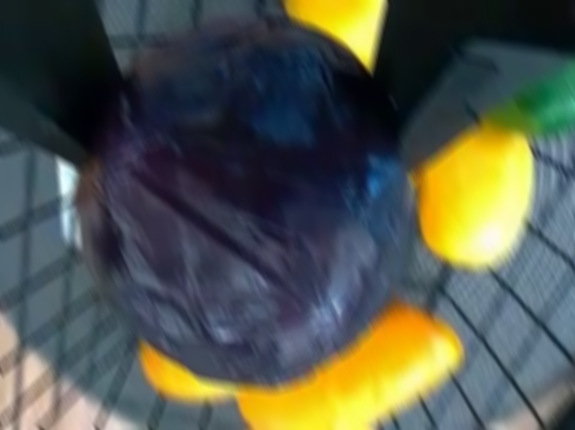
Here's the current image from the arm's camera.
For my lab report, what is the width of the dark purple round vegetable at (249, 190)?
54 mm
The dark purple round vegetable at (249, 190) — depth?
75 mm
